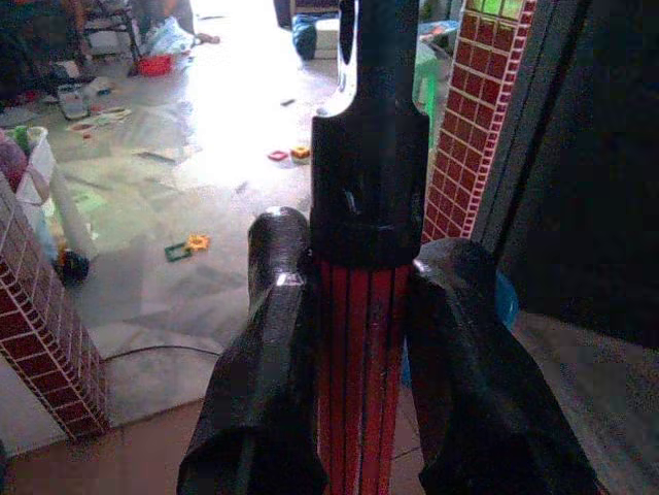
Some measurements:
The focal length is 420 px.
> How much distance separates the camera from the spot at column 323, row 220? Tell me briefly.
About 80 mm.
> Find the depth of the spot at column 511, row 24. Tell me briefly.
Its depth is about 752 mm.
> Which of the spot at column 576, row 59 and the spot at column 302, row 349 is at the front, depth-wise? Tell me briefly.
The spot at column 302, row 349 is nearer.
> Estimate the camera's range to the spot at column 592, row 64. Tell me briefly.
The camera is 777 mm from the spot at column 592, row 64.
> What is the distance between the spot at column 511, row 24 and the spot at column 475, row 100, measured point to point? Tell me briefly.
Looks like 156 mm.
> Give me the depth of the spot at column 475, row 100. Tell me briefly.
The spot at column 475, row 100 sits about 873 mm away.
